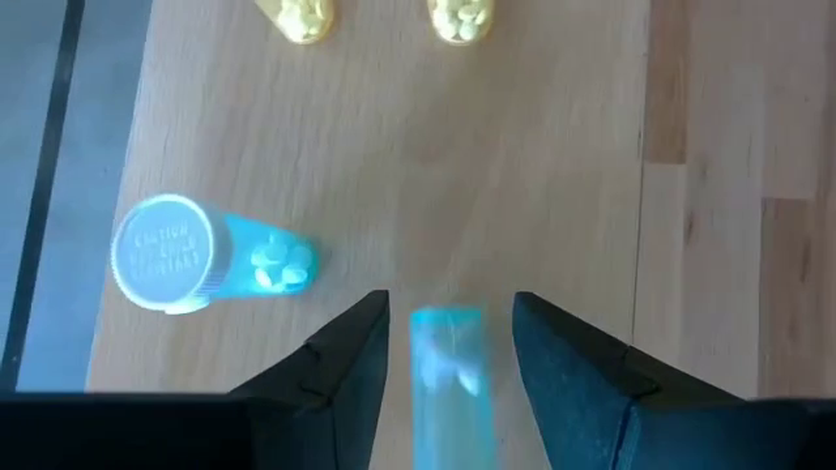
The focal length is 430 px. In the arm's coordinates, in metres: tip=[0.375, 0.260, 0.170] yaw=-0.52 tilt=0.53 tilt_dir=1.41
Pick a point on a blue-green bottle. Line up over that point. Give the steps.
Blue-green bottle: pixel (451, 366)
Going straight down, the gripper lands at: (470, 309)
Gap right in the image ≈ -0.007 m
Gap up in the image ≈ -0.018 m
Image right, in the arm's axes = (cos(yaw), sin(yaw)) = (cos(-0.52), sin(-0.52)) = (0.868, -0.497)
Image up, in the arm's axes = (-sin(yaw), cos(yaw)) = (0.497, 0.868)
Move = gap right × image right + gap up × image up = -0.007 × (0.868, -0.497) + (-0.018) × (0.497, 0.868) = (-0.015, -0.012) m
Target = tip + move = (0.375, 0.260) + (-0.015, -0.012) = (0.360, 0.248) m
Length of the move = √((-0.015)² + (-0.012)²) = 0.019 m
Lined up already (within 0.02 m)? 0.019 < 0.02, so yes
